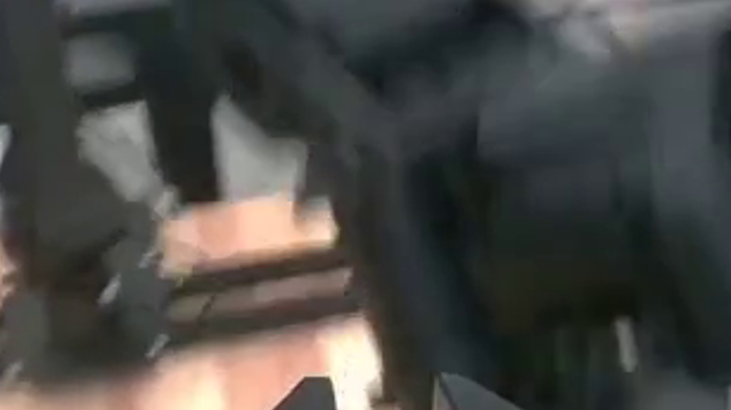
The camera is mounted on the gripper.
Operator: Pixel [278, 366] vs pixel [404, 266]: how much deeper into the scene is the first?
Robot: 0.38 m.
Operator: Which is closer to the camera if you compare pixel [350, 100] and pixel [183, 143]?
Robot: Pixel [350, 100].
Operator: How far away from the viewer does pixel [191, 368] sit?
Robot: 0.57 m.
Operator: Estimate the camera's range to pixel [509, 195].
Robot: 0.19 m.
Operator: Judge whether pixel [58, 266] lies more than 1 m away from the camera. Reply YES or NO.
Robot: NO.
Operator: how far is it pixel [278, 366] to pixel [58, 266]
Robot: 0.18 m.
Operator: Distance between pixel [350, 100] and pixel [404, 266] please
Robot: 0.04 m.
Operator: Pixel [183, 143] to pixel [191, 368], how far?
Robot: 0.34 m.
